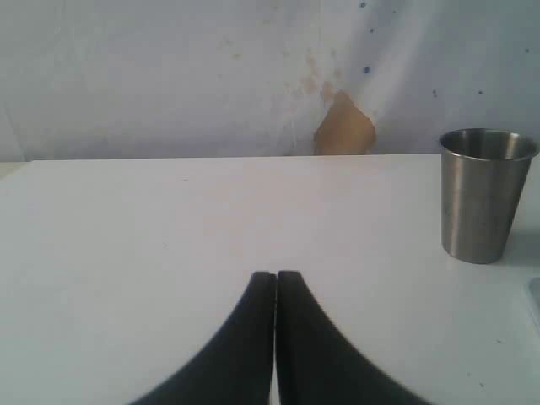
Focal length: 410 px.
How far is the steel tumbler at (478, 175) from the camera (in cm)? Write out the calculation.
Physical span ≈ 13.5 cm
Opposite edges: (451, 255), (494, 130)
Apparent span = √((494 − 451)² + (255 − 130)²) = 132 px
Distance = focal length × physical span ÷ apparent span = 410 × 13.5 ÷ 132 = 41.9 cm
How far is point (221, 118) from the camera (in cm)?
73.9
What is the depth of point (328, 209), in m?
0.538
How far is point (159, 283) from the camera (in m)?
0.421
